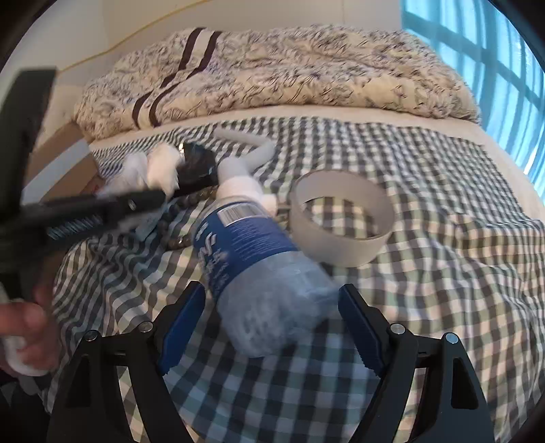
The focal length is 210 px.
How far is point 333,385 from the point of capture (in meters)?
0.093

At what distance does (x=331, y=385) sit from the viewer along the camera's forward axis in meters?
0.093

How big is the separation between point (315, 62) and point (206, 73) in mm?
396

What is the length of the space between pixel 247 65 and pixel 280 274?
2.523 ft

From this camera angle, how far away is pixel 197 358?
0.116m

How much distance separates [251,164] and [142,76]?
88.0cm

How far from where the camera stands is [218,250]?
106mm

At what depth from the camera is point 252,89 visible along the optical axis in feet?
1.315

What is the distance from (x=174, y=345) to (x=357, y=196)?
7.07 inches

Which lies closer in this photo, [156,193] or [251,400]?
[251,400]

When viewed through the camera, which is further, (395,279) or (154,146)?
(154,146)

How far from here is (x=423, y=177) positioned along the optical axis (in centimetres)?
20.8

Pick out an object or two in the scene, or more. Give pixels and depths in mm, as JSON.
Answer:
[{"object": "wide tape roll", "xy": [344, 218], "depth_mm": 176}, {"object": "checked cloth", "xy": [442, 272], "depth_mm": 122}, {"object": "blue label", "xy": [252, 252], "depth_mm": 100}]

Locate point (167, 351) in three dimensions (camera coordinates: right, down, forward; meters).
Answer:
(-0.039, 0.045, 0.062)

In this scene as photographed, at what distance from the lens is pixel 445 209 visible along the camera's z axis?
161mm

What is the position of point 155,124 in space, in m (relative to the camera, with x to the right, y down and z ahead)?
(-0.347, -0.310, 0.501)

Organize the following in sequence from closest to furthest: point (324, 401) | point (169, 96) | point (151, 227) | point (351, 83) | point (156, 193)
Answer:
point (324, 401) < point (156, 193) < point (151, 227) < point (351, 83) < point (169, 96)

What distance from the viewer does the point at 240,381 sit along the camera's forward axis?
0.337 ft
